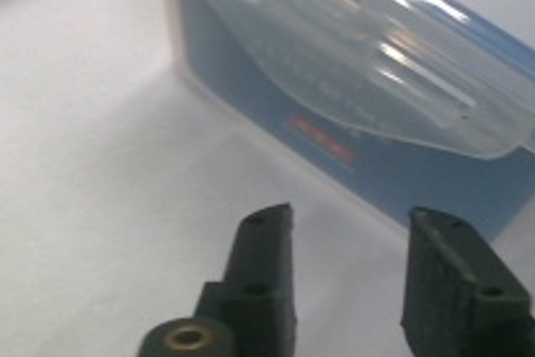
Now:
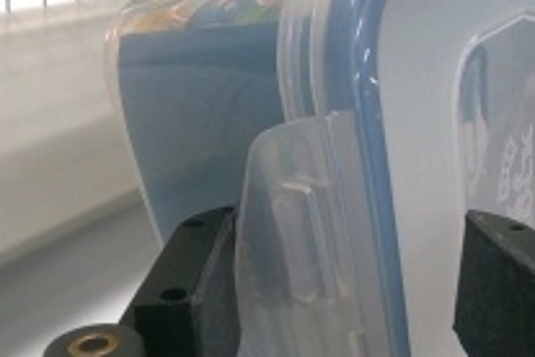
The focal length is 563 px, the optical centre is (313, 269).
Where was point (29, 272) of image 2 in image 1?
out of view
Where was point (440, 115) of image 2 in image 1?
out of view
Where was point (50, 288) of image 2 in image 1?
out of view
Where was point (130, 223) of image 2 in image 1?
out of view
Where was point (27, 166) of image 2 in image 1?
out of view
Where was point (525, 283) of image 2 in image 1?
on the gripper
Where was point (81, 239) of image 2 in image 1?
out of view
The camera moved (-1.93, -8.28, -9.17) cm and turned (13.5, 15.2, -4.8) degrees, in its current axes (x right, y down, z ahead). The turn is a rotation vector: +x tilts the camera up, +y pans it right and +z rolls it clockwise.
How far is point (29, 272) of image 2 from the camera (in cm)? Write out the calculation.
In image 1: out of view, so can't triangulate
Estimated depth ≈ 25.8 cm
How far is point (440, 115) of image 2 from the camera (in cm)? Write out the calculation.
In image 1: out of view, so can't triangulate
Estimated depth ≈ 12.4 cm
